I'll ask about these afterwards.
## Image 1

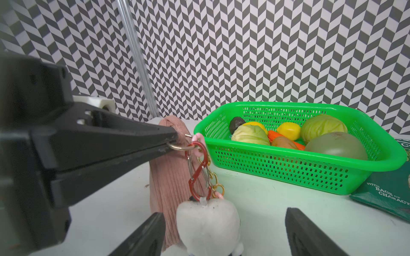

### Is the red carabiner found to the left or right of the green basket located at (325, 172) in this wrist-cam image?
Left

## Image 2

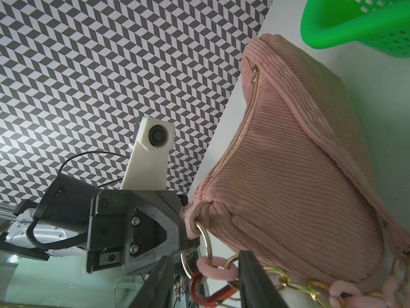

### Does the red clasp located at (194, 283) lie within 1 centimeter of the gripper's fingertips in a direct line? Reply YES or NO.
NO

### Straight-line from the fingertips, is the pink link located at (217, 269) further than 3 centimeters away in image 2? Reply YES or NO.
NO

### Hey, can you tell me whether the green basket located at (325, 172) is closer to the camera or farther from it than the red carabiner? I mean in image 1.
Farther

